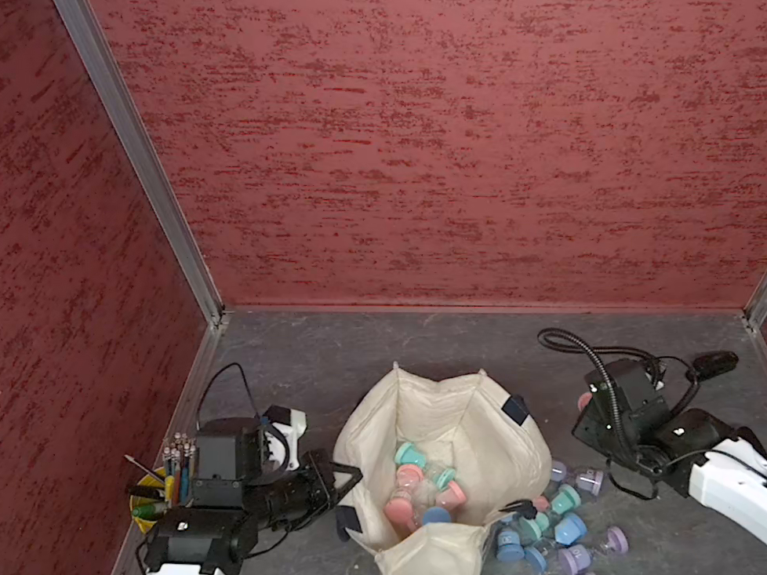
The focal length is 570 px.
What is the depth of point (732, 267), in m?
1.174
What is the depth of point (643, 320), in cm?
121.9
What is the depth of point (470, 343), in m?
1.181
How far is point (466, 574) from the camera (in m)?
0.749
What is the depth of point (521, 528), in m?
0.912
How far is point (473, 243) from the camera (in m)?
1.124
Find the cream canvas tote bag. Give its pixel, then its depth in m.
(465, 421), 0.965 m
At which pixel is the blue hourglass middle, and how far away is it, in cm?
(571, 529), 89.4 cm
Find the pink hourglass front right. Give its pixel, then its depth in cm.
(402, 511), 87.1 cm
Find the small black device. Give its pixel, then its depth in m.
(707, 365), 1.098 m
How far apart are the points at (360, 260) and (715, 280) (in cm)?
74.8
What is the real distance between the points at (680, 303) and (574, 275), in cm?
27.0
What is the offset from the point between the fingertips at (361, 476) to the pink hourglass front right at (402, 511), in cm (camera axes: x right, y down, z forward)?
4.4, 7.6, 11.2
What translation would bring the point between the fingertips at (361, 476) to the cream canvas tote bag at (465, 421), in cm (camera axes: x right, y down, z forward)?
14.1, -5.2, 20.6
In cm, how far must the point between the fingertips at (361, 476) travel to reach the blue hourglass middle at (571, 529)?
35.3
